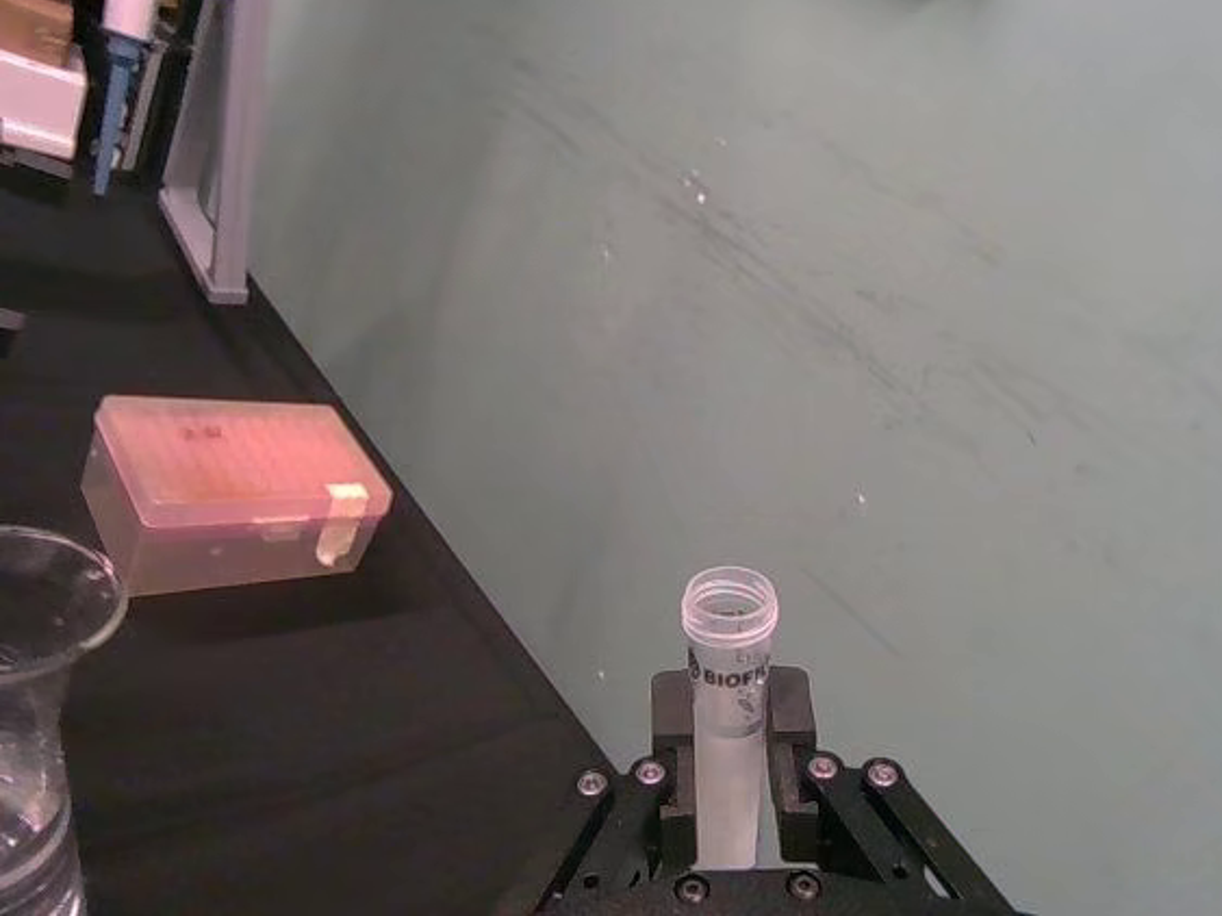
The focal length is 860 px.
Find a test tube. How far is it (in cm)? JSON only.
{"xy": [732, 667], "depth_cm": 14.6}
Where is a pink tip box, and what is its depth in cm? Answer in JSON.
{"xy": [228, 493], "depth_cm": 38.4}
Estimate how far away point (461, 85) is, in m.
1.070
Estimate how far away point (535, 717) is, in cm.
43.6
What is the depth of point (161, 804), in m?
0.312
